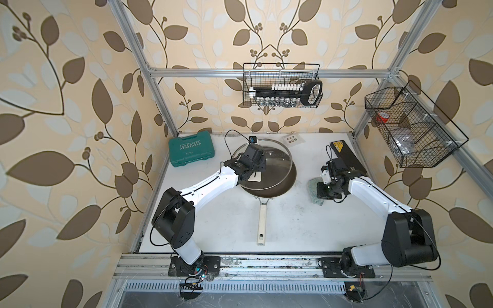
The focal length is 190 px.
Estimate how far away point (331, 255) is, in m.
0.790
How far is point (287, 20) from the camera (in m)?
0.777
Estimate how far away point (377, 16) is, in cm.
76.9
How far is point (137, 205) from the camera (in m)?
0.881
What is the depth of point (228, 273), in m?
0.739
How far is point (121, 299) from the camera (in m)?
0.694
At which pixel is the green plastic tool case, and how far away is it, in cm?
(186, 149), 108.5 cm
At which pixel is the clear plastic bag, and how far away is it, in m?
(405, 143), 0.743 m
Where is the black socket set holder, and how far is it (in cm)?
(310, 92), 85.3 cm
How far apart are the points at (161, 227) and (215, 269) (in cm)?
39.6
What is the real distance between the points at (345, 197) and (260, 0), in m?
0.835
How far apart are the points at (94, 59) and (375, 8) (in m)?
1.066
